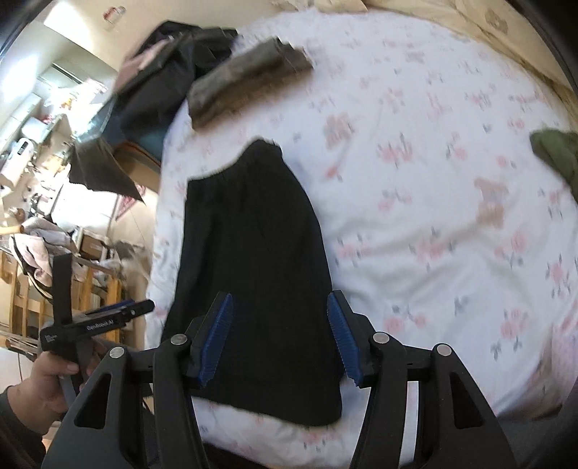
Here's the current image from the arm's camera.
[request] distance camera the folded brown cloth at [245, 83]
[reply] The estimated depth of the folded brown cloth at [245, 83] from the camera is 39.7 centimeters.
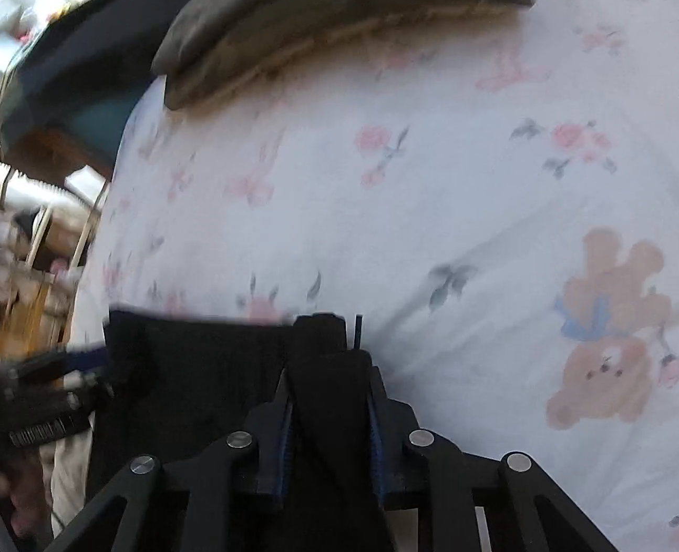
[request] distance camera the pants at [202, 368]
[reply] The estimated depth of the pants at [202, 368] from the camera is 15.2 centimeters.
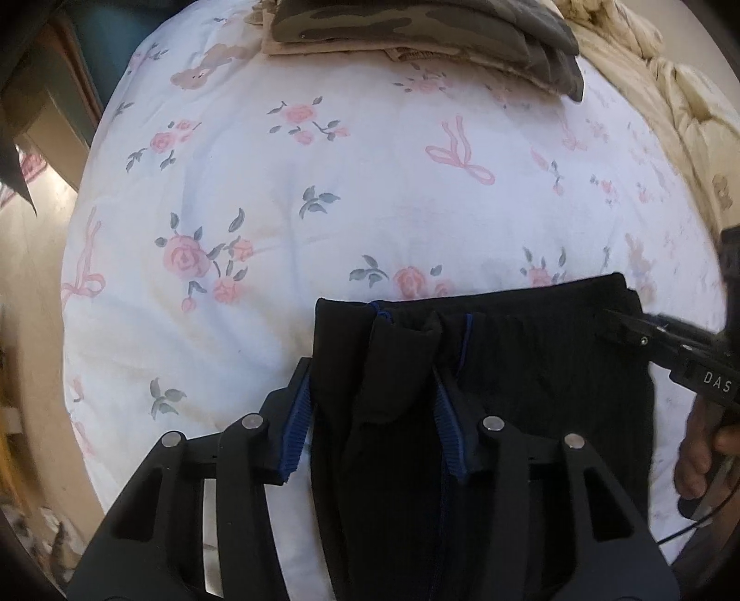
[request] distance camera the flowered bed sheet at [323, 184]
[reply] The estimated depth of the flowered bed sheet at [323, 184] from the camera is 13.9 centimeters.
